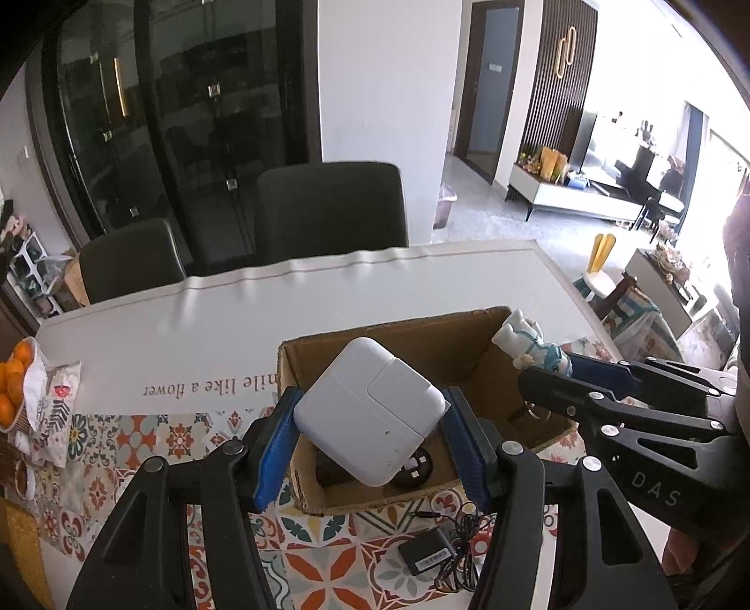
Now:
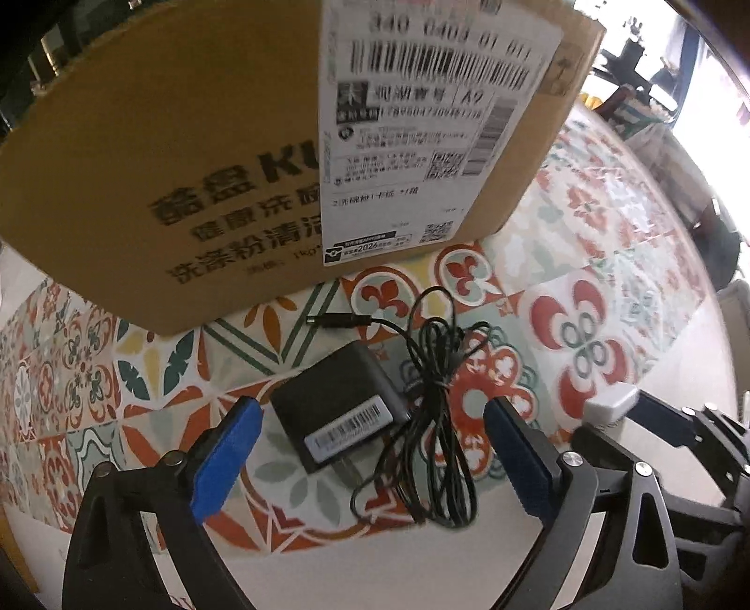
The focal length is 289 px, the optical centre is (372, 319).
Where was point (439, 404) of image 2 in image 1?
[467, 550]
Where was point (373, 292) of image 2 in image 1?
[441, 500]
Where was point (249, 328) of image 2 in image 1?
[380, 513]
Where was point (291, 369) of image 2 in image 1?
[402, 533]
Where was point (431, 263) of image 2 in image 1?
hidden
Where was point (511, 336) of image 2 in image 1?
hidden
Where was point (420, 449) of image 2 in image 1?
[455, 565]
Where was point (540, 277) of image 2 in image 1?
hidden
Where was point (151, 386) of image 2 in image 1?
[313, 535]
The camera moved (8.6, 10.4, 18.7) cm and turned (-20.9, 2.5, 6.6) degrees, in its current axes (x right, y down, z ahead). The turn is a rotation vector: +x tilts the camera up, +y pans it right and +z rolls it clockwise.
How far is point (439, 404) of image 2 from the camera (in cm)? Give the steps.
Match in image 1: (467, 550)
Lens distortion: too large to triangulate
Depth by eye ~ 12.0 cm
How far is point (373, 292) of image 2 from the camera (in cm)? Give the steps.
Match in image 1: (441, 500)
Lens distortion: too large to triangulate
Depth by eye ~ 16.4 cm
